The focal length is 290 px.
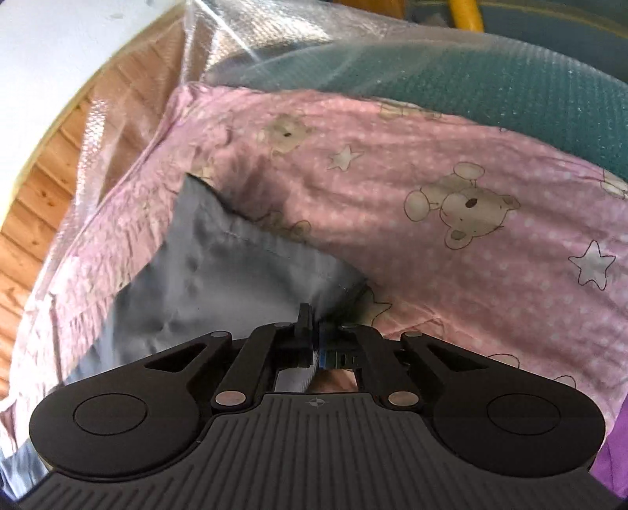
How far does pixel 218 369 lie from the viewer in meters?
0.07

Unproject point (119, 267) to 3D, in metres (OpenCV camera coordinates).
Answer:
(-0.255, 0.030, 0.323)

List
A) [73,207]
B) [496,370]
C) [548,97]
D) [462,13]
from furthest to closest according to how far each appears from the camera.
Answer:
[462,13]
[73,207]
[548,97]
[496,370]

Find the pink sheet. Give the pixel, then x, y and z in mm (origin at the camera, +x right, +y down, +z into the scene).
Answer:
(451, 243), at (71, -1, 148)

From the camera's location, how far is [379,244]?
17.0cm

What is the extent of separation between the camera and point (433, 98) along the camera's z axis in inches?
8.82

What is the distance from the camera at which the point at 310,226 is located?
201mm

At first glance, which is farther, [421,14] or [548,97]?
[421,14]

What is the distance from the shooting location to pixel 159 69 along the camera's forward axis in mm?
493

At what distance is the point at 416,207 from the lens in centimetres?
17.0

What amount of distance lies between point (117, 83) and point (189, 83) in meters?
0.17

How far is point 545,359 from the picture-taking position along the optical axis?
3.77 inches

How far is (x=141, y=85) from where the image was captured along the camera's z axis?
0.49 m

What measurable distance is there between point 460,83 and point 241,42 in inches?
18.97

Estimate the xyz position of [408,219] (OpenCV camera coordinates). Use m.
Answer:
(0.054, -0.015, 0.169)

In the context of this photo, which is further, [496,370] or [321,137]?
[321,137]

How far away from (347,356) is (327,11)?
0.61 m

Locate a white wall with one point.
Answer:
(59,47)

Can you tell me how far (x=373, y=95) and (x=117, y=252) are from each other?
0.38m
